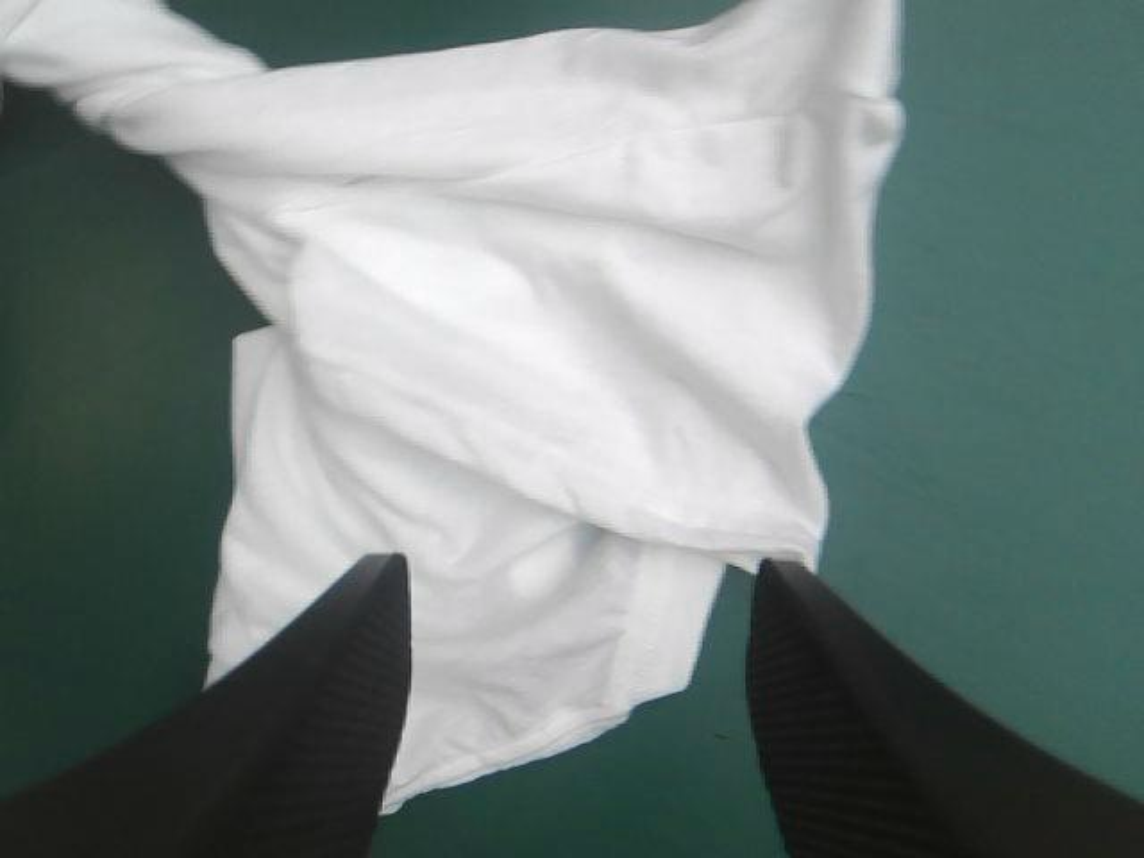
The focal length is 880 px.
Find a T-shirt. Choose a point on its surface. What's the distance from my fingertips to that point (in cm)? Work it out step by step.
Where the fingertips would meet: at (579, 619), depth ≈ 12.2 cm
T-shirt: at (537, 320), depth ≈ 29.6 cm
Forward = object depth - fingertip depth = 29.6 - 12.2 = 17.4 cm
Right of the fingertips ≈ -1.2 cm
Down from the fingertips ≈ -5.5 cm
Total distance = √(forward² + right² + down²) = √(17.4² + (-1.2)² + (-5.5)²) = 18.3 cm
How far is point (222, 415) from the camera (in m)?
0.310
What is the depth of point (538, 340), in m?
0.295
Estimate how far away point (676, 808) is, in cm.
29.6
